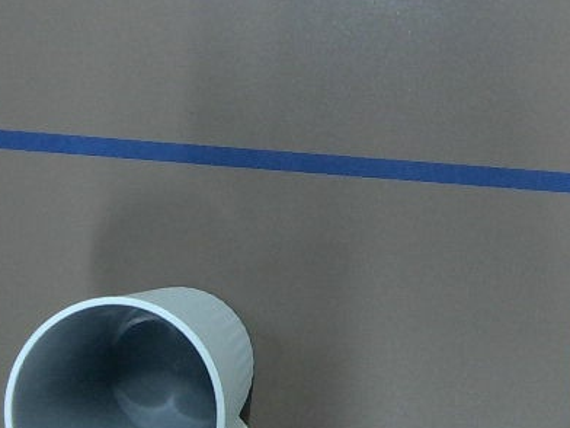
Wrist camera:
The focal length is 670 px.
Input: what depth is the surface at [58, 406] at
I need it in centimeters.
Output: 29.2 cm.
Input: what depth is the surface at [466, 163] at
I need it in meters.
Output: 0.339 m.
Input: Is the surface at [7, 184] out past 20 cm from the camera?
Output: Yes.
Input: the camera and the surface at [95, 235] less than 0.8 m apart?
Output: Yes.
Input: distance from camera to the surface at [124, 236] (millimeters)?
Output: 354 mm.
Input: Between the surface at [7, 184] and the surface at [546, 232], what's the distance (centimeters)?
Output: 28.0 cm.
